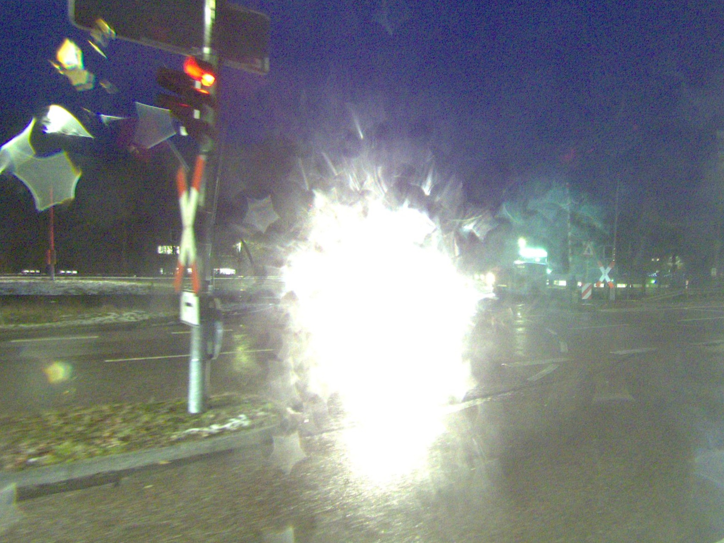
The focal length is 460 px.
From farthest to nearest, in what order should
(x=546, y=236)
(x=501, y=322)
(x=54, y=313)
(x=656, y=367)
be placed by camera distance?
1. (x=546, y=236)
2. (x=501, y=322)
3. (x=54, y=313)
4. (x=656, y=367)

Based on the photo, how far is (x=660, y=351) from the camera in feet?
28.6

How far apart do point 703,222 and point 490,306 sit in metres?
28.5

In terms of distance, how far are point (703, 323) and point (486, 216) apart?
5267cm

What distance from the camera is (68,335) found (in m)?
10.1

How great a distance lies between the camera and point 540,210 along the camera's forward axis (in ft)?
74.3

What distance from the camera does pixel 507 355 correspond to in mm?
8333

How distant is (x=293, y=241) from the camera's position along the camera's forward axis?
187 feet

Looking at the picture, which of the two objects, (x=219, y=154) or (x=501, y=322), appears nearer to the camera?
(x=219, y=154)

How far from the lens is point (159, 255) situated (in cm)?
430

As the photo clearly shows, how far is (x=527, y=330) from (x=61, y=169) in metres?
52.6

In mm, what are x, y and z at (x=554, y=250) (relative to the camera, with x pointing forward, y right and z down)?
(22554, 9628, -1009)

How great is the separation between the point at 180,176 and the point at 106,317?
933 centimetres

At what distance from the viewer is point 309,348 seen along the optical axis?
9.21 m

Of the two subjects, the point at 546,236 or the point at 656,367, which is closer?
the point at 656,367

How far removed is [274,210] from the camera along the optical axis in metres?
53.4

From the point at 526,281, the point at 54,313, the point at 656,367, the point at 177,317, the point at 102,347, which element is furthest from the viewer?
the point at 526,281

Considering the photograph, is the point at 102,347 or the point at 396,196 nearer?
the point at 102,347

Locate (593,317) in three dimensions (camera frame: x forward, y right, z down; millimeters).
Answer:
(21525, 11043, 2136)

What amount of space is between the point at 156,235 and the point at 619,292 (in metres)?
21.9

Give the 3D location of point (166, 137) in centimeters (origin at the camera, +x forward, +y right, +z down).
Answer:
(430, -183, -120)

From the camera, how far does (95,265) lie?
45.8 m

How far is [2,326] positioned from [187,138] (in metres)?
9.12
